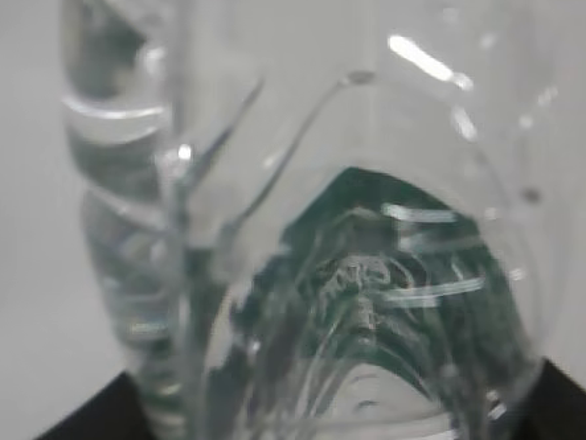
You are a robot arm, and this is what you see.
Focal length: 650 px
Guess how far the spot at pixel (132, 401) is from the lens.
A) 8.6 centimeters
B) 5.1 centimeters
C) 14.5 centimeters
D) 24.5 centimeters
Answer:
A)
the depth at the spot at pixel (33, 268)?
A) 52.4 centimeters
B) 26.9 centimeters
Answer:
B)
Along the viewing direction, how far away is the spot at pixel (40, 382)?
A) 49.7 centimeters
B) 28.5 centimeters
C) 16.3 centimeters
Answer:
B)
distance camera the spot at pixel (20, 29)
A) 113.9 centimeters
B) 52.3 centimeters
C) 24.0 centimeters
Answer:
C)
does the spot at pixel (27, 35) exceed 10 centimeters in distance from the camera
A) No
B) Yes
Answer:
B)
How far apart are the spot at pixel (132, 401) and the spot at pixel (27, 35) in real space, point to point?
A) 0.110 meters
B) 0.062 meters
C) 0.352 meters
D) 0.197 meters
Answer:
D)
